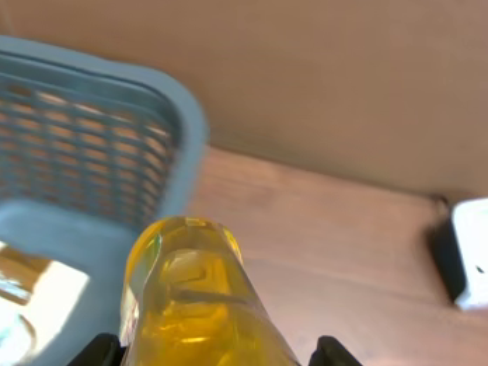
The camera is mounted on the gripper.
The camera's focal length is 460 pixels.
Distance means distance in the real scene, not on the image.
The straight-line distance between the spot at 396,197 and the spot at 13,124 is 54.3 centimeters.
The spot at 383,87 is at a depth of 56.9 centimeters.
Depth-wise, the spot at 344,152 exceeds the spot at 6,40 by 29.5 centimeters.
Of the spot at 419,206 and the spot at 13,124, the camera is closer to the spot at 13,124.
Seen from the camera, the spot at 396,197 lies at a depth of 71.5 centimeters.
